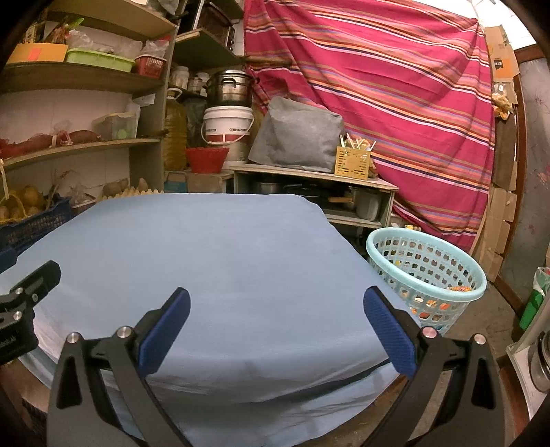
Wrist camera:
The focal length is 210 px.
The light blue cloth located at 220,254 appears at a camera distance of 304 millimeters.
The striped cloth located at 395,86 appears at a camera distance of 915 millimeters.
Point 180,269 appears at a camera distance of 259 millimeters.
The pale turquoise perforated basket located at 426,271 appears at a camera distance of 384 millimeters.
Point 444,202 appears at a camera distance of 1046 millimeters.
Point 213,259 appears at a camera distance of 291 millimeters.
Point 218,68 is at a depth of 1140 millimeters.
